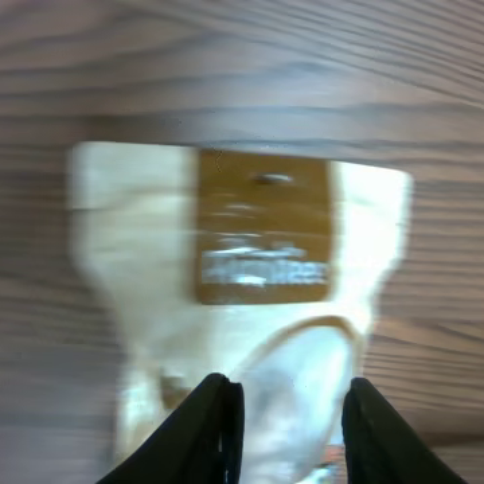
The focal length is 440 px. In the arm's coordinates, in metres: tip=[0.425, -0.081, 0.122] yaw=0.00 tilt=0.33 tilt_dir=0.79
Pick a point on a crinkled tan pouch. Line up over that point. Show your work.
Crinkled tan pouch: at (238, 246)
Spot straight below the gripper: (235, 275)
Gap right in the picture ≈ 0.003 m
Gap up in the picture ≈ 0.012 m
Picture right, in the arm's axes = (cos(yaw), sin(yaw)) = (cos(0.00), sin(0.00)) = (1.000, 0.000)
Picture up, in the arm's axes = (-sin(yaw), cos(yaw)) = (0.000, 1.000)
Move = gap right · picture right + gap up · picture up = 0.003 · (1.000, 0.000) + 0.012 · (0.000, 1.000) = (0.003, 0.012) m
Target = tip + move = (0.425, -0.081) + (0.003, 0.012) = (0.428, -0.069) m
Distance to move = √(0.003² + 0.012²) = 0.012 m
Lined up already (within 0.02 m)? 0.012 < 0.02, so yes
